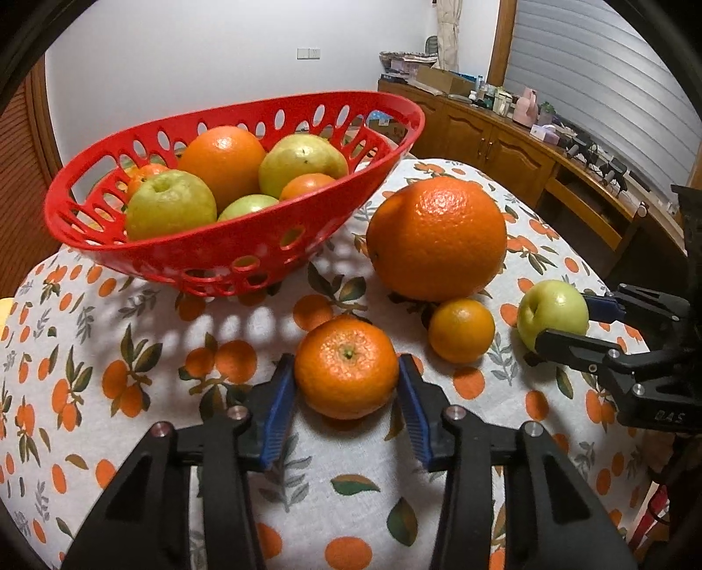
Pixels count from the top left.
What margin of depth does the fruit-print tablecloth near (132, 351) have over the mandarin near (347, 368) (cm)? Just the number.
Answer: 2.8
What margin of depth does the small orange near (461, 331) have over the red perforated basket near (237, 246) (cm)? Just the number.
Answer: 4.1
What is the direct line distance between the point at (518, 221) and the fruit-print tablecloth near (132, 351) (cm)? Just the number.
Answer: 37.3
